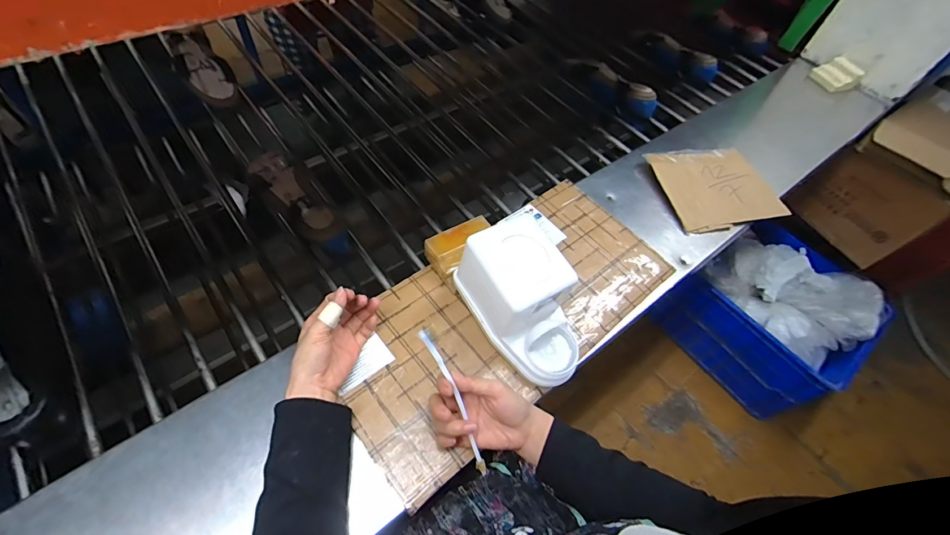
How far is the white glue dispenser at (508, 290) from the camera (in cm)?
50.7
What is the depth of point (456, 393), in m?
0.442
